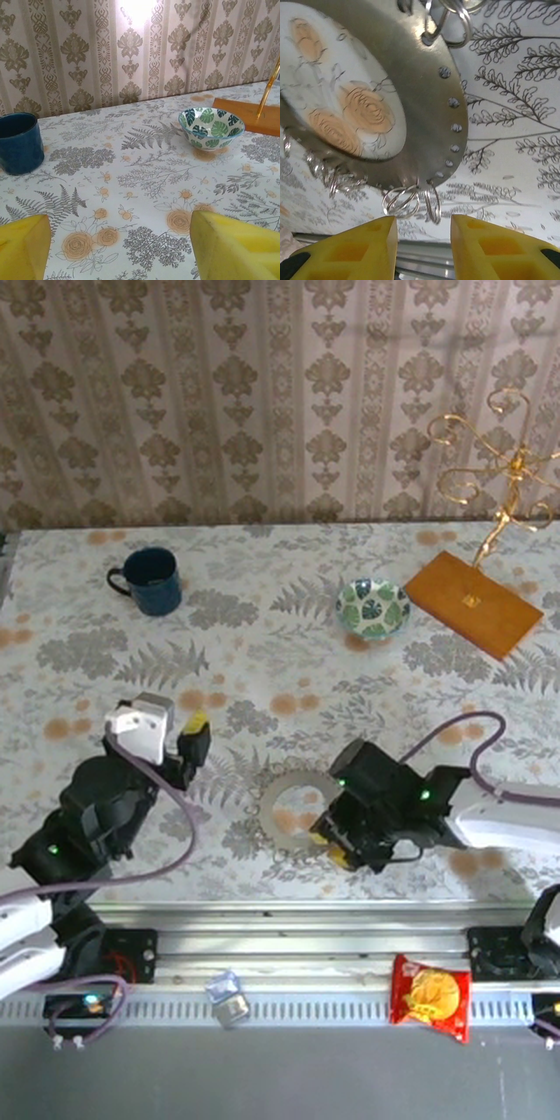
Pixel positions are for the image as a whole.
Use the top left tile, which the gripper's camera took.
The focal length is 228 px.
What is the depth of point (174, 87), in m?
0.685
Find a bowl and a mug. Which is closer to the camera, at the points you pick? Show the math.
Bowl: pixel (211, 127), depth ≈ 49.2 cm
Mug: pixel (14, 143), depth ≈ 37.0 cm
Comparison: 37.0 < 49.2
Answer: mug
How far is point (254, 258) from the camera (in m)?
0.059
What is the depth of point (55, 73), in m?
0.561
